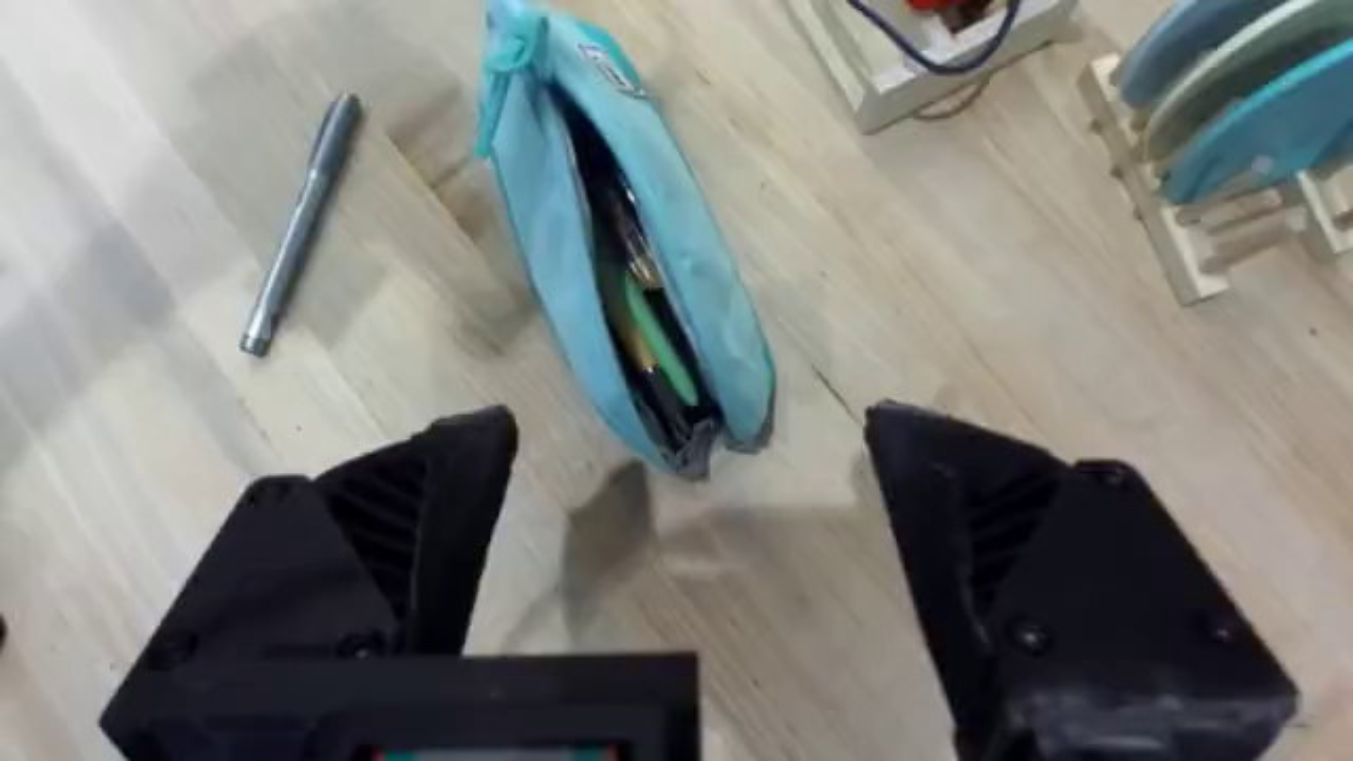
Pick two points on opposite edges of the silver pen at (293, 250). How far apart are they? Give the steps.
True span: about 14.1 cm
Opposite edges: (255, 353), (352, 94)
Span in the image = sqrt((352 - 255)^2 + (353 - 94)^2) = 277 px
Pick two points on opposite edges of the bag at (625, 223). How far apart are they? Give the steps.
True span: about 7.9 cm
Opposite edges: (528, 271), (698, 189)
Span in the image = sqrt((698 - 528)^2 + (271 - 189)^2) = 189 px
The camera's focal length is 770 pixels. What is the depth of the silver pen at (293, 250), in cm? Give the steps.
Distance = focal length * true span / span in the image = 770 * 14.1 / 277 = 39.2 cm
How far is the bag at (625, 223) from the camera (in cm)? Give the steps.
Distance = focal length * true span / span in the image = 770 * 7.9 / 189 = 32.2 cm
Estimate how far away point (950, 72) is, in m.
0.344
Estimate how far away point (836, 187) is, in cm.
38.7
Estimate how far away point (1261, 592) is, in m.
0.347
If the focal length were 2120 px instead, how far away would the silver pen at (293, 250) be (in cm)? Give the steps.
Distance = focal length * true span / span in the image = 2120 * 14.1 / 277 = 107.9 cm
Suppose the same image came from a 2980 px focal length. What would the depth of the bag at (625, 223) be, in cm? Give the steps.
Distance = focal length * true span / span in the image = 2980 * 7.9 / 189 = 124.6 cm
